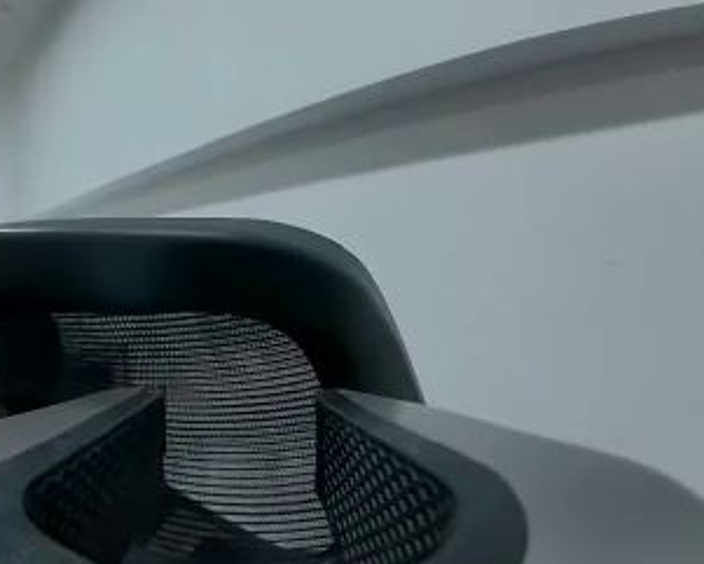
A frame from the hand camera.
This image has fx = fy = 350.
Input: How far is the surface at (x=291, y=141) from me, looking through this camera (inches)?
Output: Estimated at 37.3 in.
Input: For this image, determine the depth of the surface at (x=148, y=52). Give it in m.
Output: Close to 0.985 m.
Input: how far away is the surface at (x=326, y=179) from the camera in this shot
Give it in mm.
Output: I'd say 920 mm.
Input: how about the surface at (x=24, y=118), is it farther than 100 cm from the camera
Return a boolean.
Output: True
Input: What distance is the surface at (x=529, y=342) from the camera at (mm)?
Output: Approximately 764 mm.
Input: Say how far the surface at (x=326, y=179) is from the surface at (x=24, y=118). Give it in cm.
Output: Roughly 258.4 cm in a straight line.
